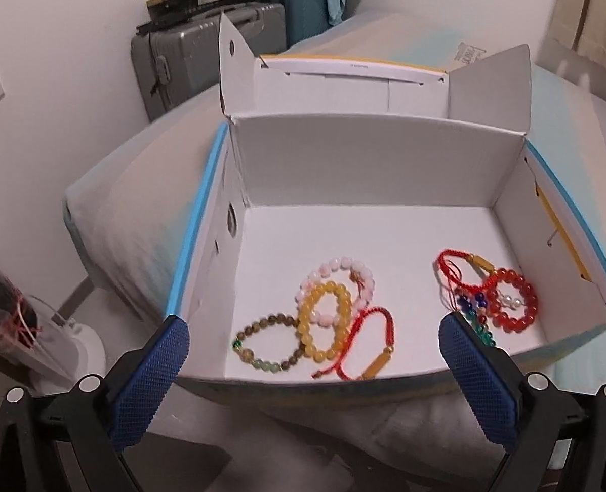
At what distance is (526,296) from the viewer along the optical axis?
0.907 feet

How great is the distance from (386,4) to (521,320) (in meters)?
1.364

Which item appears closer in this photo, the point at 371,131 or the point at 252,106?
the point at 371,131

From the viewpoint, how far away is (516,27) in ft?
2.582

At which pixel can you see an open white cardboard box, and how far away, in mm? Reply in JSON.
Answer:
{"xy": [380, 165], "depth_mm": 320}

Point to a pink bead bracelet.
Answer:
[342,263]

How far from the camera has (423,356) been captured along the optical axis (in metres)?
0.251

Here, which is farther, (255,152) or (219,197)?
(255,152)

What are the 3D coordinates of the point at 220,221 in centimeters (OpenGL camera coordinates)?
(-7.0, 2.1, -25.7)

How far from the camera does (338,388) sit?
0.492 feet

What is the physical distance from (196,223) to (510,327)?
0.985 ft

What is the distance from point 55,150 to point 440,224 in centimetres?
91.3

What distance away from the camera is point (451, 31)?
92.3 cm

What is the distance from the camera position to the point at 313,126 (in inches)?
11.19

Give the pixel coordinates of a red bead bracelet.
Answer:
(510, 303)

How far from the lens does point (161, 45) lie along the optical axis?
23.49 inches

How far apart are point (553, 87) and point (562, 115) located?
243 millimetres

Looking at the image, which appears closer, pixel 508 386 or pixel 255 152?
pixel 508 386

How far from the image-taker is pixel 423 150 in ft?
0.991

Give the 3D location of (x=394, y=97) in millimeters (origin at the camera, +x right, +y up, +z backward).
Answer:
(155, 253, -472)

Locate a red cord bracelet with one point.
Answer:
(366,347)
